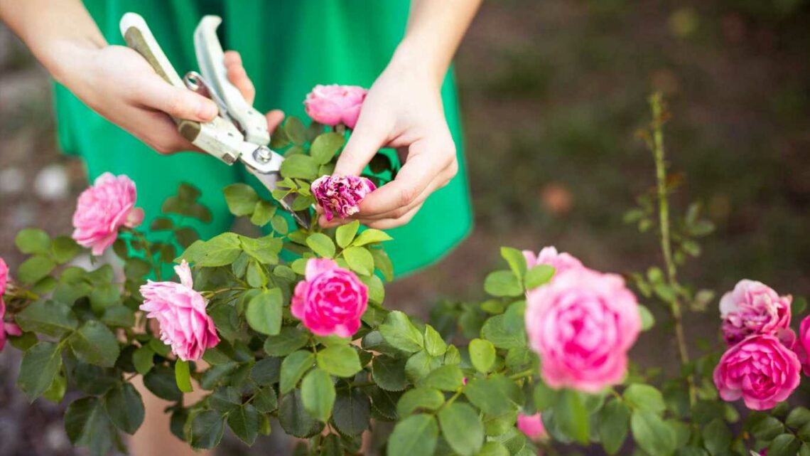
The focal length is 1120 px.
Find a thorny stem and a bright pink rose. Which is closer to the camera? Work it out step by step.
Thorny stem: pixel (664, 231), depth ≈ 95.9 cm
Bright pink rose: pixel (582, 328), depth ≈ 59.6 cm
Compare the depths: 59.6 < 95.9
Answer: bright pink rose
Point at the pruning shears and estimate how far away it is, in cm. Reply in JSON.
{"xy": [233, 108], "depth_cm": 84.8}
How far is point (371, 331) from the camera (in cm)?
73.5
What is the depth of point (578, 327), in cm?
59.7
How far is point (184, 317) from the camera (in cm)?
67.8
